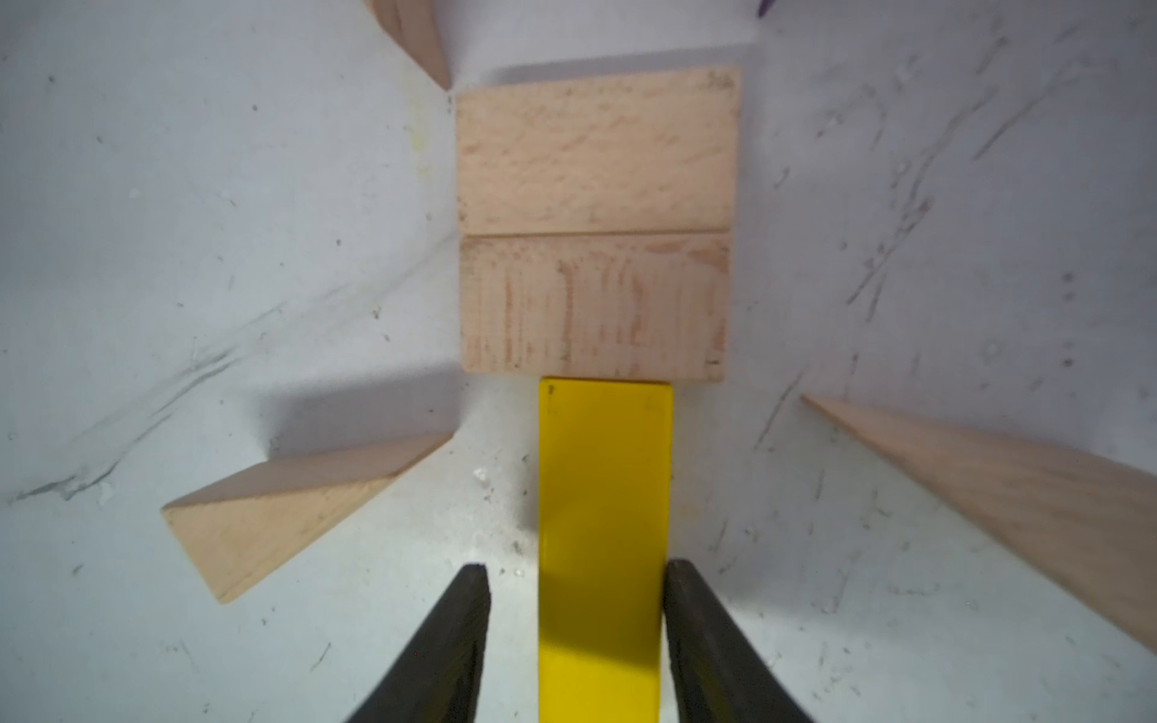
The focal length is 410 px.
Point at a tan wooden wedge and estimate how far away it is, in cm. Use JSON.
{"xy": [281, 507], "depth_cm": 9.2}
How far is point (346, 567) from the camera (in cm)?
12.5
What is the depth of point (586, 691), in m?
0.09
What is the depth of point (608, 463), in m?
0.09
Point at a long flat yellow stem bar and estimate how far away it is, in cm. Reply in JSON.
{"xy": [604, 501], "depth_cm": 9.0}
